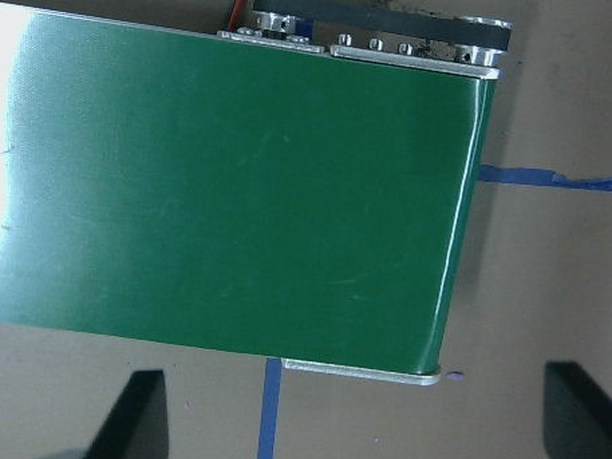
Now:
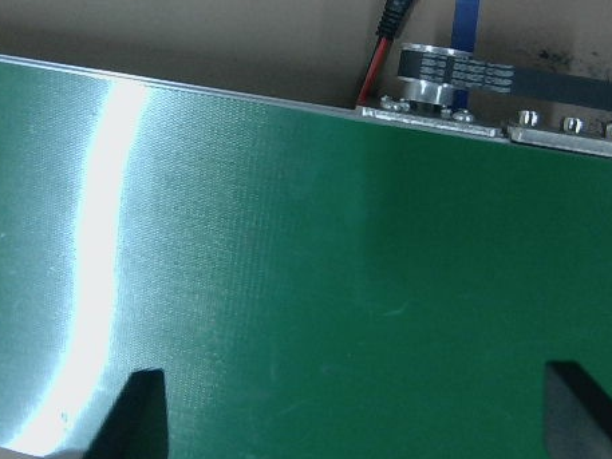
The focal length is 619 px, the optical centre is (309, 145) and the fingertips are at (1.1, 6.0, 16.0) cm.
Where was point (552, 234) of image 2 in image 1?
[361, 124]
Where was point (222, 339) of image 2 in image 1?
[106, 213]
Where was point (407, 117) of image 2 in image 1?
[255, 38]
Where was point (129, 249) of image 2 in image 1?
[20, 144]
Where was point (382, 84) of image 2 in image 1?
[244, 19]
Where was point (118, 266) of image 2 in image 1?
[11, 158]
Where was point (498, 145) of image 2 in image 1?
[321, 58]
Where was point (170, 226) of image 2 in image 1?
[57, 125]
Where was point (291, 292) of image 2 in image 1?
[162, 174]
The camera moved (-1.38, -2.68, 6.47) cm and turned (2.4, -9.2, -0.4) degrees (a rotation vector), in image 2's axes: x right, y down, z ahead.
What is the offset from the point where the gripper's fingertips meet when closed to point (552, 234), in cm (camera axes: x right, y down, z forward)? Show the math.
Match in image 1: (361, 124)
Lens distortion: small
With the camera's turn undone = (361, 124) rotated by (-2.4, 9.2, 0.4) degrees = (463, 151)
Disparity in x = 463 - 552 = -89 px
Pixels from centre = 463 - 309 = 154 px
Depth = (focal length * move right - pixels from centre * move ahead) / disparity = (619 * (-1.38) - 154 * 6.47) / (-89) = (-854.22 - 996.38) / (-89) = -1850.6 / (-89) = 20.8 cm
Right of the camera = (x - centre x) * depth / focal length = (552 - 309) * 20.8 / 619 = 8.2 cm
Down from the camera = (y - centre y) * depth / focal length = (234 - 145) * 20.8 / 619 = 3.0 cm
From the fingertips = (right, down, depth) - fingertips = (8.2, 3.0, 20.8) - (1.1, 6.0, 16.0) = (7.1, -3.0, 4.8) cm
Between the fingers? no
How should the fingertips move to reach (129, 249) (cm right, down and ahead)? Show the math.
Match in image 1: (20, 144)
Lens distortion: small
With the camera's turn undone = (20, 144) rotated by (-2.4, 9.2, 0.4) degrees = (133, 168)
Disparity in y = 168 - 249 = -81 px
Pixels from centre = 168 - 145 = 23 px
Depth = (focal length * move down - pixels from centre * move ahead) / disparity = (619 * (-2.68) - 23 * 6.47) / (-81) = (-1658.92 - 148.81) / (-81) = -1807.73 / (-81) = 22.3 cm
Right of the camera = (x - centre x) * depth / focal length = (129 - 309) * 22.3 / 619 = -6.5 cm
Down from the camera = (y - centre y) * depth / focal length = (249 - 145) * 22.3 / 619 = 3.7 cm
From the fingertips = (right, down, depth) - fingertips = (-6.5, 3.7, 22.3) - (1.1, 6.0, 16.0) = (-7.6, -2.3, 6.3) cm
Between the fingers? no
